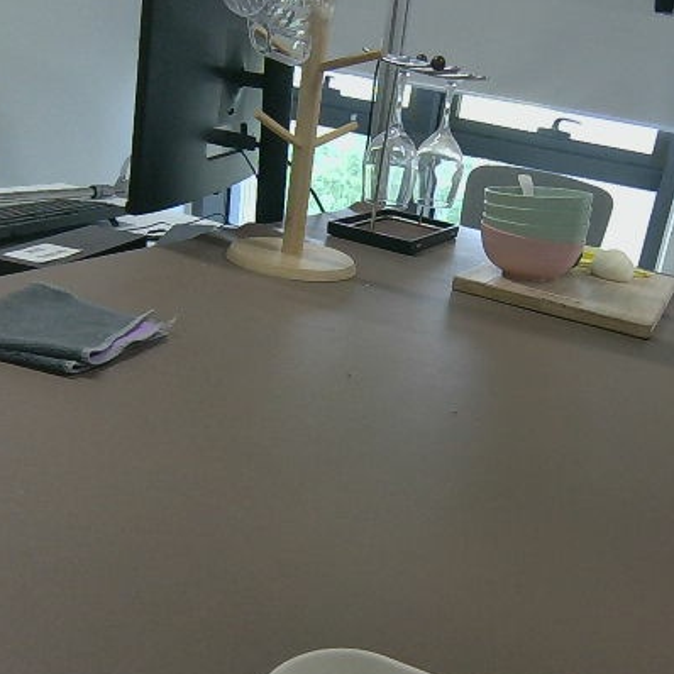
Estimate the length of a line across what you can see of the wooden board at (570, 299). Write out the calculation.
Real size ≈ 26.0 cm
Edges: (455, 290), (664, 307)
Size in pixels = √((664 − 455)² + (307 − 290)²) = 210 px
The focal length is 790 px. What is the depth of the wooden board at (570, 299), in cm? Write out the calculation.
Distance from the camera = focal length × real size / size in pixels = 790 × 26.0 / 210 = 97.8 cm
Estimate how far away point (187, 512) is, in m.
0.41
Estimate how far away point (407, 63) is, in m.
1.02
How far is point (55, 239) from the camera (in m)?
0.96
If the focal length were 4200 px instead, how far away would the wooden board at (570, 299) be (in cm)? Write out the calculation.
Distance from the camera = focal length × real size / size in pixels = 4200 × 26.0 / 210 = 520.0 cm
